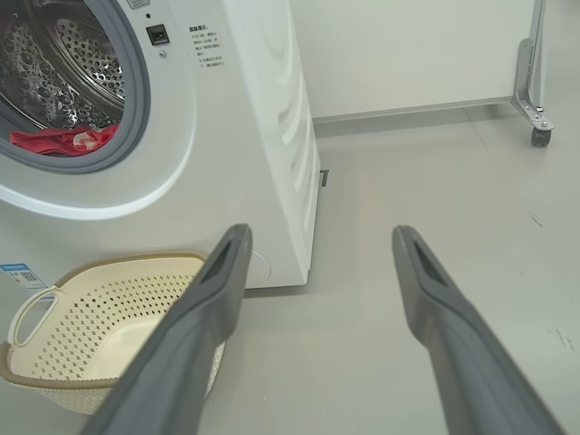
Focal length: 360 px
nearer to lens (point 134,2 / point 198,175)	Point 134,2.
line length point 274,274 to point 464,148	62.5cm.
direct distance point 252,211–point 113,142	21.5cm.
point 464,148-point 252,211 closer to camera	Point 252,211.
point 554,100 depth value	101.4cm.
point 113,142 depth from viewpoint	51.7cm.
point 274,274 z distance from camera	61.9cm.
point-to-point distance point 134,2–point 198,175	21.3cm.
